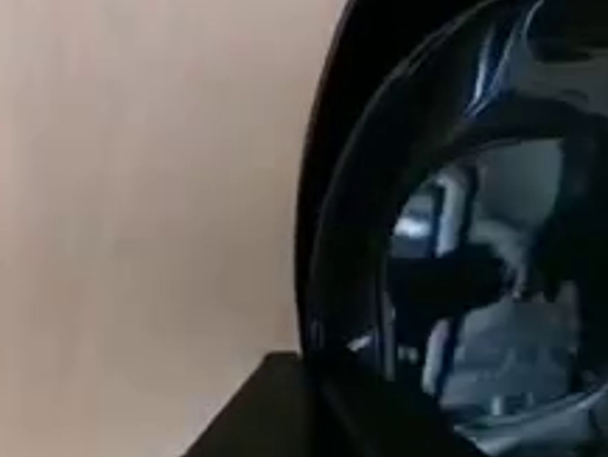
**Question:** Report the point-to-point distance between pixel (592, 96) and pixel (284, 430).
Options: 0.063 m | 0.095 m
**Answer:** 0.063 m

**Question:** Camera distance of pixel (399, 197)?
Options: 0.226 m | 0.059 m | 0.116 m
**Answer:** 0.116 m

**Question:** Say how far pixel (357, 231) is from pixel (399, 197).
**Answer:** 0.007 m

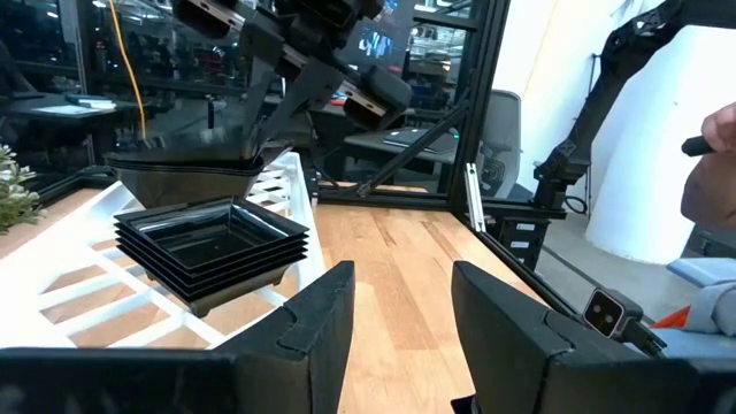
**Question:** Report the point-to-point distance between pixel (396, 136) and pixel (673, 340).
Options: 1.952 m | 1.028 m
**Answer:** 1.028 m

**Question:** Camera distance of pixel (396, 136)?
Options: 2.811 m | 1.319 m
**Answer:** 1.319 m

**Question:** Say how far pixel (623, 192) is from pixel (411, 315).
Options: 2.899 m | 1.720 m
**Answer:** 2.899 m

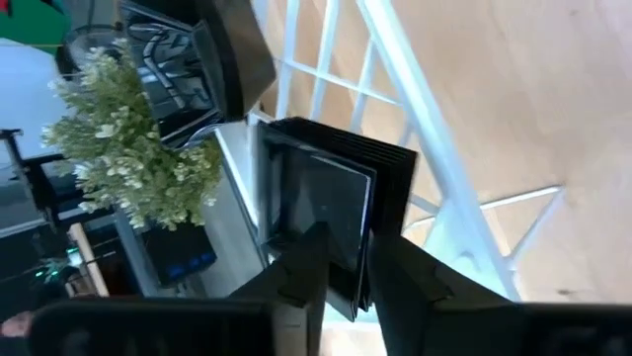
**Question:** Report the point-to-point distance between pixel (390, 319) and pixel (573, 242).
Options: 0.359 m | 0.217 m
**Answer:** 0.217 m

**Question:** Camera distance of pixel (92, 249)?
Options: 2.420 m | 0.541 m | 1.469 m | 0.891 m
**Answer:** 2.420 m

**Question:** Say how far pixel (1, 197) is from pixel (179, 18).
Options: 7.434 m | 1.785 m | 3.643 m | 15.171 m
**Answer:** 3.643 m

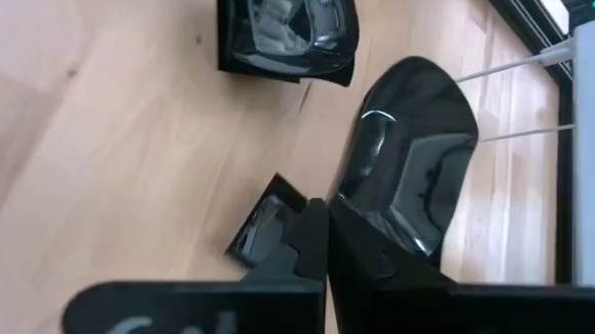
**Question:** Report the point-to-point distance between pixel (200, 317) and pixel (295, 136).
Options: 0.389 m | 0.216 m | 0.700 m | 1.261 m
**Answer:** 0.216 m

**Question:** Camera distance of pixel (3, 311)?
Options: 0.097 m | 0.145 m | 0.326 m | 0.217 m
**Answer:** 0.145 m

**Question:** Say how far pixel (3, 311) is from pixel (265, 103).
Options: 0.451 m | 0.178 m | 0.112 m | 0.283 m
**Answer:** 0.178 m

